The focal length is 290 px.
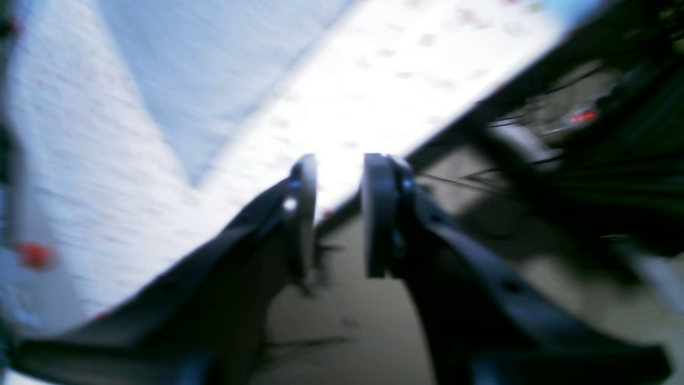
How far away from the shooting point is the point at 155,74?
12.19 inches

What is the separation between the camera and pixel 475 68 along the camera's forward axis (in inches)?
7.40

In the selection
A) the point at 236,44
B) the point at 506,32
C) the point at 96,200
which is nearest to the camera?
the point at 506,32

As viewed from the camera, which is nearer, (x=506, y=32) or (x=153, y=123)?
(x=506, y=32)

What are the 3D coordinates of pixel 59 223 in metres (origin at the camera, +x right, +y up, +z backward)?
(-0.428, -0.041, -0.424)

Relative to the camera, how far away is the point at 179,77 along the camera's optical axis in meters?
0.295

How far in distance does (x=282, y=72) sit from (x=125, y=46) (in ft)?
0.748

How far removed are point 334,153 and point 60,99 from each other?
430mm

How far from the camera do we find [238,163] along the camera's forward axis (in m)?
0.268

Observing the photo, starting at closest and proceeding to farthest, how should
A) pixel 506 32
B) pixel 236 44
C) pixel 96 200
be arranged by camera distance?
1. pixel 506 32
2. pixel 236 44
3. pixel 96 200

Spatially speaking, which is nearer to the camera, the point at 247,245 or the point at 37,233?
the point at 247,245

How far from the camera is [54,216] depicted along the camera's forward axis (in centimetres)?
43.0

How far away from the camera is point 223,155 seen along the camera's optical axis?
27.5 cm

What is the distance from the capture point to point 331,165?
0.758ft

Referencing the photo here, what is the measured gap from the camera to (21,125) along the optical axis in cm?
45.7

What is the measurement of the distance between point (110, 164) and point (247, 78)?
9.04 inches

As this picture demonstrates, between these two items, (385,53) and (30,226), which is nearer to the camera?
(385,53)

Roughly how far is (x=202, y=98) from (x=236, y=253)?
0.261 metres

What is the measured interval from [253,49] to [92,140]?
0.272 meters

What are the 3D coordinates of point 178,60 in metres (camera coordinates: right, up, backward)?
(-0.173, 0.138, -0.294)

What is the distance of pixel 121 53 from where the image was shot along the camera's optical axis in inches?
13.04

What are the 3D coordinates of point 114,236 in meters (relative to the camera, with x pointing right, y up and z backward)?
(-0.289, -0.050, -0.356)

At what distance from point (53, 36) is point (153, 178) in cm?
29.0
